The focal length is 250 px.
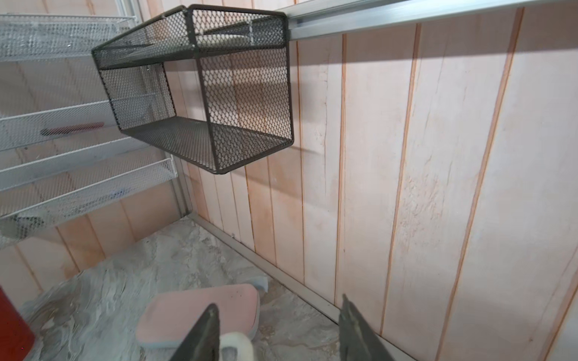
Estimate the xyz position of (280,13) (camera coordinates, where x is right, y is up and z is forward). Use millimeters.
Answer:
(-8, 157, 249)

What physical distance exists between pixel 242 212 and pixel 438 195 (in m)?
0.378

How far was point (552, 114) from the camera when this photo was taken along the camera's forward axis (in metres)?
0.192

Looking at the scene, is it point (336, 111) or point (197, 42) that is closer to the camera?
point (197, 42)

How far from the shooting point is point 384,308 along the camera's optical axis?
0.357 metres

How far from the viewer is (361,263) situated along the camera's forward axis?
361mm

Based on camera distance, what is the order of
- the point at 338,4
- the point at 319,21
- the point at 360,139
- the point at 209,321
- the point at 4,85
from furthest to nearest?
the point at 4,85 > the point at 360,139 > the point at 319,21 > the point at 338,4 > the point at 209,321

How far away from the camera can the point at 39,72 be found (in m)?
0.445

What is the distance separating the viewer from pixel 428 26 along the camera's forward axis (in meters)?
0.223

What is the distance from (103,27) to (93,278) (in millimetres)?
460

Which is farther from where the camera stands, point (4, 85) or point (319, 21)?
point (4, 85)

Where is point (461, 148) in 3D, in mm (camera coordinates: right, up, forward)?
(160, 28, 237)

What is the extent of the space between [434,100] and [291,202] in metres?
0.249

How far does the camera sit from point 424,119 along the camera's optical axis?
0.250 m

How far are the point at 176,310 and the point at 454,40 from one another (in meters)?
0.451

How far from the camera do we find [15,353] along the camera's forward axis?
1.155 feet

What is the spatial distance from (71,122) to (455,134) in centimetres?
63.8

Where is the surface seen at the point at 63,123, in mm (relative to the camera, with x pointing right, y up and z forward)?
(-439, 104, 472)

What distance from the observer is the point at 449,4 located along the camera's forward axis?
0.564ft

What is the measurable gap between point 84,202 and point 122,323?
226 mm

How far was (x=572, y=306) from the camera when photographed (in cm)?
22.0

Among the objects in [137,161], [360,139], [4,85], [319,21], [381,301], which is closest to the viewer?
[319,21]

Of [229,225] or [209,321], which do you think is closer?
[209,321]
